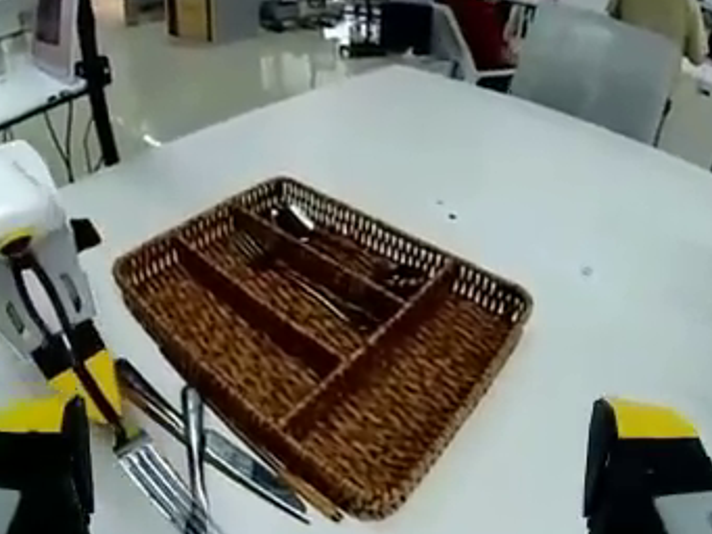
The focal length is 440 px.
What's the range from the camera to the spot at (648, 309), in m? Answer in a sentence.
The range from the camera to the spot at (648, 309) is 0.461 m.
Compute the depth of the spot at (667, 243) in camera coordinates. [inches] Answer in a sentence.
The distance between the lens and the spot at (667, 243) is 22.4 in.
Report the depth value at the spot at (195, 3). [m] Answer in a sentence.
The camera sees the spot at (195, 3) at a depth of 4.413 m.
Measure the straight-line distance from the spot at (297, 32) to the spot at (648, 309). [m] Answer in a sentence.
Measured point to point, the spot at (297, 32) and the spot at (648, 309) are 5.923 m apart.
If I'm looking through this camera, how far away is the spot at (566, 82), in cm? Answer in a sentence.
Measured from the camera, the spot at (566, 82) is 102.8 cm away.
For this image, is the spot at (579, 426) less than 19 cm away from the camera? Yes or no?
no
